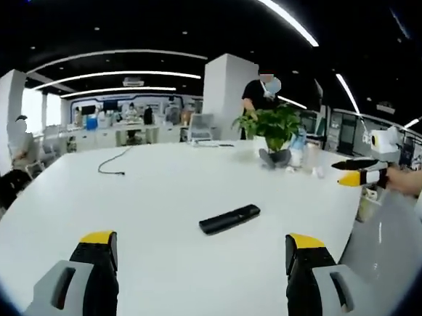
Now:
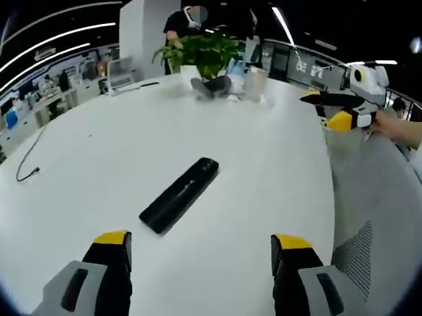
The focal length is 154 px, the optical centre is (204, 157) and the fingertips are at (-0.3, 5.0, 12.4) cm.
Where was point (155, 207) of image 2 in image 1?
[211, 220]
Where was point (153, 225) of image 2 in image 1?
[206, 228]
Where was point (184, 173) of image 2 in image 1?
[236, 209]
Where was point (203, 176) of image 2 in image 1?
[248, 214]
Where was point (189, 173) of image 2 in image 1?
[239, 210]
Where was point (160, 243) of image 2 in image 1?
[206, 241]
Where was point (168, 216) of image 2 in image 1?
[217, 228]
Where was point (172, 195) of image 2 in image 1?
[224, 218]
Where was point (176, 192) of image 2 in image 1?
[227, 217]
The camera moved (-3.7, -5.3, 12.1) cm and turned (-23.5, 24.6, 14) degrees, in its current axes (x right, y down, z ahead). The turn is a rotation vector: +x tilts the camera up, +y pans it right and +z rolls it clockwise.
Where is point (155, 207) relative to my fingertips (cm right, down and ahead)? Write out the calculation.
In image 1: (211, 220)
Lens distortion: small
With the camera's turn undone = (211, 220) rotated by (23.5, -24.6, -14) degrees = (151, 160)
Disparity in y = 160 - 207 = -47 px
Pixels from centre = 160 - 157 = 3 px
Depth = (focal length * move down - pixels from centre * move ahead) / disparity = (154 * (-5.3) - 3 * 12.1) / (-47) = (-816.2 - 36.3) / (-47) = -852.5 / (-47) = 18.1 cm
Right of the camera ≈ -6.1 cm
Down from the camera ≈ 6.3 cm
Offset = (right, down, depth) - fingertips = (-6.1, 6.3, 18.1) - (-0.3, 5.0, 12.4) = (-5.8, 1.3, 5.7) cm
Is that point where the fingertips would close? no
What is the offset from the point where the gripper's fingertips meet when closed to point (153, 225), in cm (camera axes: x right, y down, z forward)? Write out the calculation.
In image 1: (206, 228)
Lens distortion: large, but it mostly cancels out here
With the camera's turn undone = (206, 228) rotated by (23.5, -24.6, -14) degrees = (149, 168)
Disparity in y = 168 - 225 = -57 px
Pixels from centre = 168 - 157 = 11 px
Depth = (focal length * move down - pixels from centre * move ahead) / disparity = (154 * (-5.3) - 11 * 12.1) / (-57) = (-816.2 - 133.1) / (-57) = -949.3 / (-57) = 16.7 cm
Right of the camera ≈ -6.1 cm
Down from the camera ≈ 8.2 cm
Offset = (right, down, depth) - fingertips = (-6.1, 8.2, 16.7) - (-0.3, 5.0, 12.4) = (-5.8, 3.2, 4.3) cm
Is that point where the fingertips would close? no
